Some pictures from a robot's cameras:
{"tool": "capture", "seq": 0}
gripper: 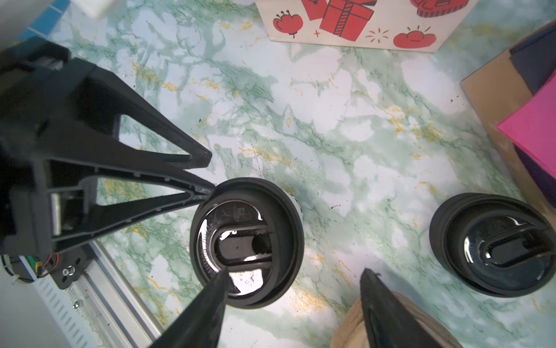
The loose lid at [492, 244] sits 7 inches from the camera.
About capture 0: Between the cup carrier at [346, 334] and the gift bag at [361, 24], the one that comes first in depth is the cup carrier.
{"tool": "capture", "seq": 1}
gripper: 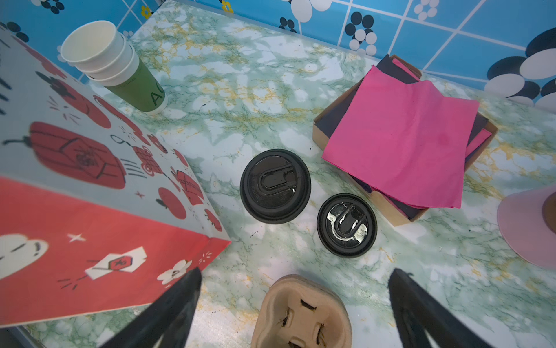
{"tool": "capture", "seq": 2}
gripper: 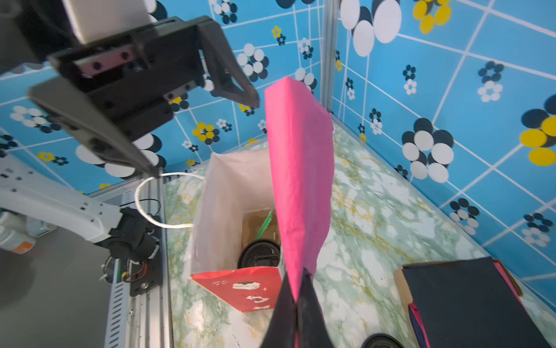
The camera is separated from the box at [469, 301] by 14 inches.
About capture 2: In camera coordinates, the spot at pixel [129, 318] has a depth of 17 inches.
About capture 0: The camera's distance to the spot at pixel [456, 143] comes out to 9 inches.
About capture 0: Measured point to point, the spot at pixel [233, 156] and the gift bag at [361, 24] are 8 inches apart.
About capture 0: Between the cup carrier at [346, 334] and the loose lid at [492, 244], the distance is 6 inches.
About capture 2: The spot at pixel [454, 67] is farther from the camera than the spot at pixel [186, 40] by 10 inches.
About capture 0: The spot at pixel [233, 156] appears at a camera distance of 11 inches.
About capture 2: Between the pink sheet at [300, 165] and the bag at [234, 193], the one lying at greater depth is the bag.
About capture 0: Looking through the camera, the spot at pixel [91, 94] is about 4 inches away.
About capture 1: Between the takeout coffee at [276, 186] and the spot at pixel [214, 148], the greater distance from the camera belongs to the spot at pixel [214, 148].
